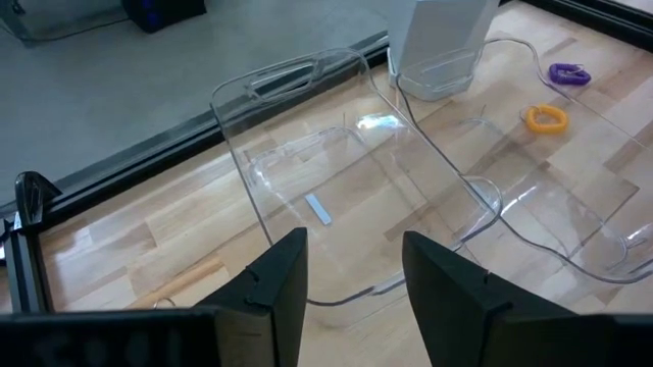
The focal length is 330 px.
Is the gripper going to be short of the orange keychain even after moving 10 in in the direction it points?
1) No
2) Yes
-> 2
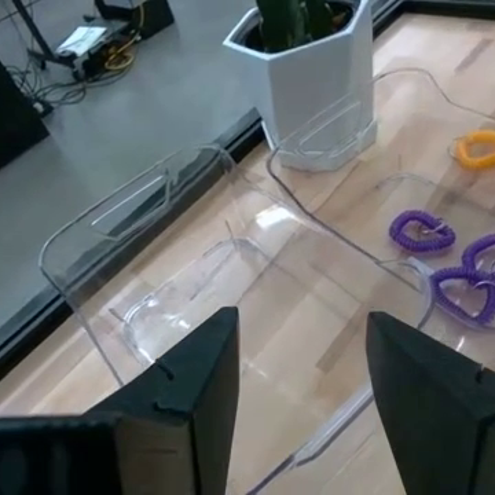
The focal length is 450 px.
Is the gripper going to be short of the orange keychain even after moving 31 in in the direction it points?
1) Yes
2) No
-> 2
